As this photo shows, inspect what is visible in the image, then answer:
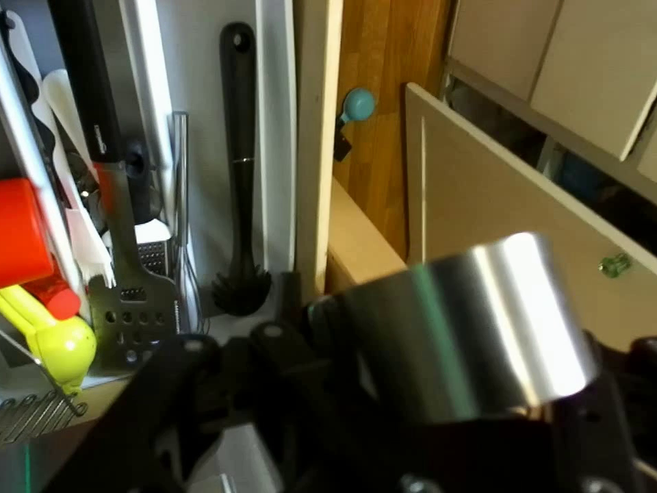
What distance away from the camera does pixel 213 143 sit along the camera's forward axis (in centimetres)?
48.0

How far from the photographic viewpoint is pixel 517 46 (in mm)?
1042

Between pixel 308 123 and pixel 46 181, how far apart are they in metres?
0.232

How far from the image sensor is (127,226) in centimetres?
47.4

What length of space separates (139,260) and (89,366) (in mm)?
154

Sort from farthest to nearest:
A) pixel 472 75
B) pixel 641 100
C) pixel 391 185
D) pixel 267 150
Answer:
pixel 391 185 > pixel 472 75 > pixel 641 100 > pixel 267 150

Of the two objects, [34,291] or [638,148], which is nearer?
[34,291]

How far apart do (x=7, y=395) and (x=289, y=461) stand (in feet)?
1.854

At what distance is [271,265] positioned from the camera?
583 millimetres

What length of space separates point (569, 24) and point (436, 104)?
0.962 feet

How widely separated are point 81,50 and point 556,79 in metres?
0.890

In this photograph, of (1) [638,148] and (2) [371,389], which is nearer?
(2) [371,389]

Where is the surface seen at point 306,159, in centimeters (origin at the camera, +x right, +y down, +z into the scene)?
(-2.0, -8.0, 45.8)

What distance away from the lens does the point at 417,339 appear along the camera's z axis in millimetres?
105

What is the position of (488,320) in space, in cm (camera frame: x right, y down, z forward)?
(3.1, 1.4, 9.9)

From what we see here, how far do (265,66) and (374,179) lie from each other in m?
0.936

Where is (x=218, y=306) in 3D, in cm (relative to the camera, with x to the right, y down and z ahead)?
(-13.4, 7.3, 60.3)

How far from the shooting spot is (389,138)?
4.245 ft

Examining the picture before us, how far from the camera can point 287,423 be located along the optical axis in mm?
102

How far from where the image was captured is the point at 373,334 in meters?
0.113

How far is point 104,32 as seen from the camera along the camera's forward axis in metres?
0.376

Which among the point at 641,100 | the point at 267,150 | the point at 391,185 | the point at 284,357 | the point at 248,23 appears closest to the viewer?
the point at 284,357

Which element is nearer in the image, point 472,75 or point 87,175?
point 87,175
